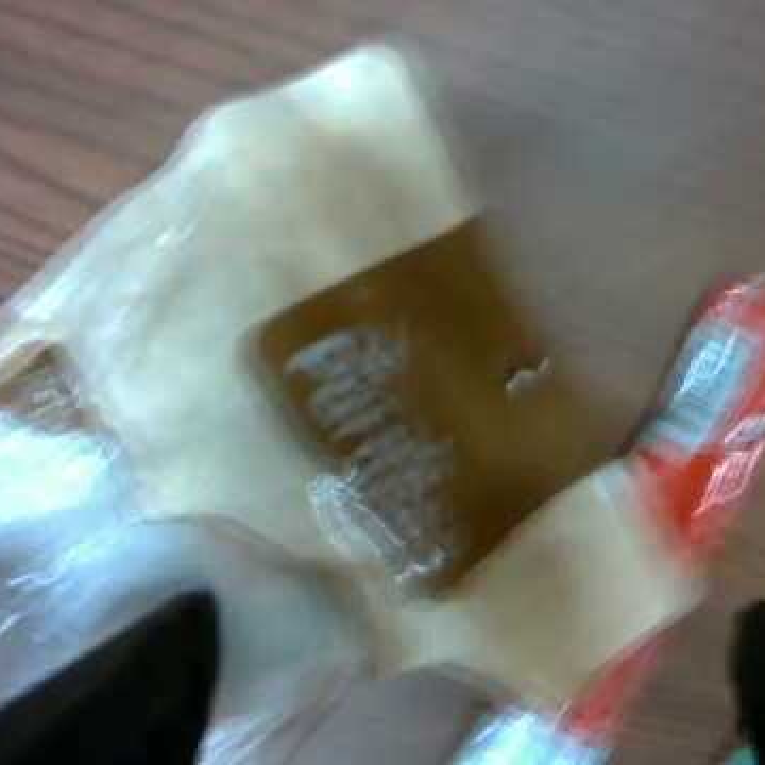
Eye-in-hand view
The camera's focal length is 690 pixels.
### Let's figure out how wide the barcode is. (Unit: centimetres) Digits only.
1.9

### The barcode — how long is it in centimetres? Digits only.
3.4

